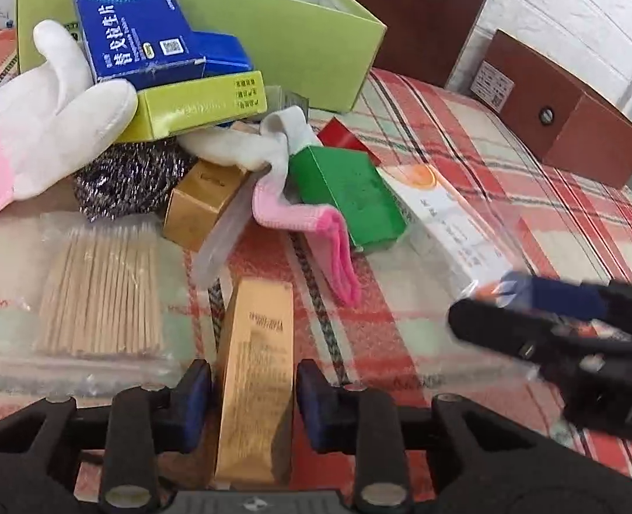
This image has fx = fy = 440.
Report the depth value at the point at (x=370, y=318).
0.219 m
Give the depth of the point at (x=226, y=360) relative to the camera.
0.135 m
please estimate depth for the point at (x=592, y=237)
0.426 m
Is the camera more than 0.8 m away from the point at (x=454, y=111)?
no
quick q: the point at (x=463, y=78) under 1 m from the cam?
yes
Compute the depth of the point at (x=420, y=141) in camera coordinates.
0.396 m
